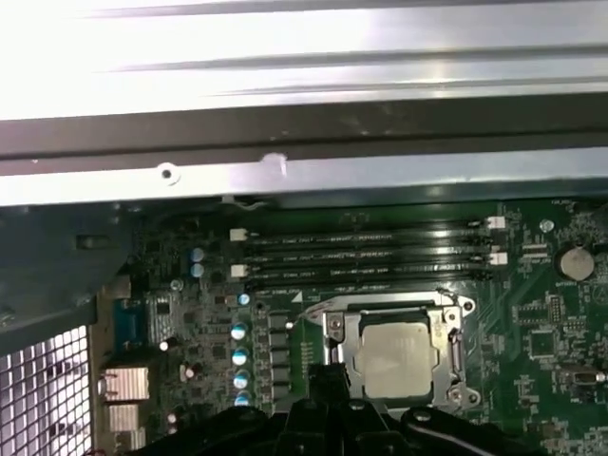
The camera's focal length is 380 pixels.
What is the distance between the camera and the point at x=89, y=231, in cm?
Around 14.6 centimetres
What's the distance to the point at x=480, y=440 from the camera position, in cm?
Around 9.7 centimetres
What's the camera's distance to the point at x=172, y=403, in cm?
Around 22.5 centimetres
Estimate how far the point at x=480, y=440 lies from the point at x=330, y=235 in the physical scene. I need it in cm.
Around 14.4 centimetres
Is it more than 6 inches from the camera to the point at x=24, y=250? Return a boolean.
False
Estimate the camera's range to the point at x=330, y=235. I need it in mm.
Around 228 millimetres
